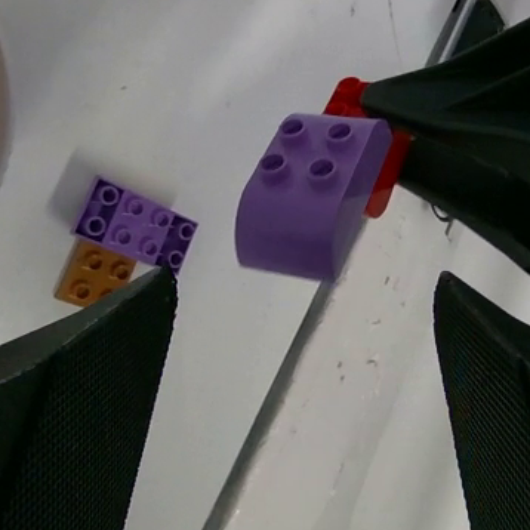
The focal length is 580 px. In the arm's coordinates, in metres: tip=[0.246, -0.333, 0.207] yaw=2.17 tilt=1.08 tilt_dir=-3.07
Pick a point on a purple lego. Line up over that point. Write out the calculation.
Purple lego: pixel (307, 191)
Spot straight below the gripper: (52, 237)
Error right in the image ≈ 0.014 m
Error up in the image ≈ 0.022 m
Image right, in the arm's axes = (cos(yaw), sin(yaw)) = (cos(2.17), sin(2.17)) = (-0.564, 0.826)
Image up, in the arm's axes = (-sin(yaw), cos(yaw)) = (-0.826, -0.564)
Move = error right × image right + error up × image up = 0.014 × (-0.564, 0.826) + 0.022 × (-0.826, -0.564) = (-0.026, -0.001) m
Goal = tip + move = (0.246, -0.333) + (-0.026, -0.001) = (0.220, -0.334) m
Length of the move = √((-0.026)² + (-0.001)²) = 0.026 m
Lined up before moving (within 0.02 m)? 0.026 ≥ 0.02, so no
